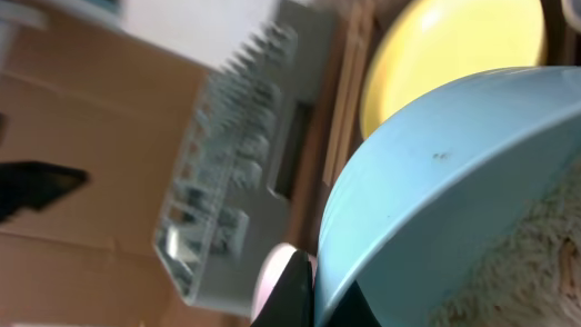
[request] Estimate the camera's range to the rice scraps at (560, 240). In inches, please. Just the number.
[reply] 5.1
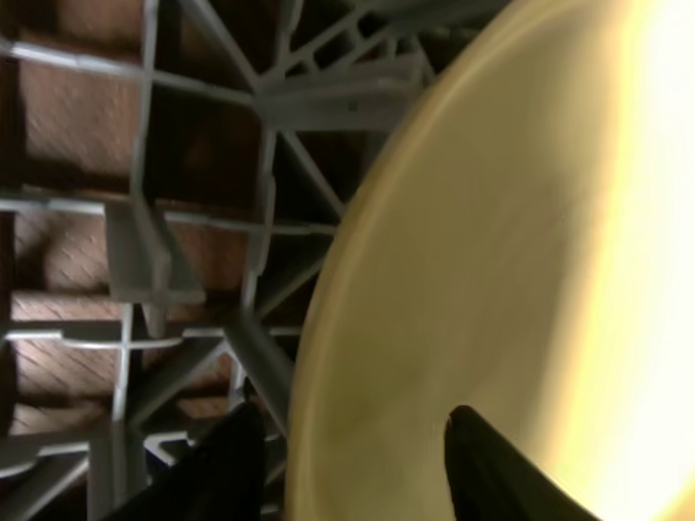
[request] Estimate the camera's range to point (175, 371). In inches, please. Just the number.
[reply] 6.3
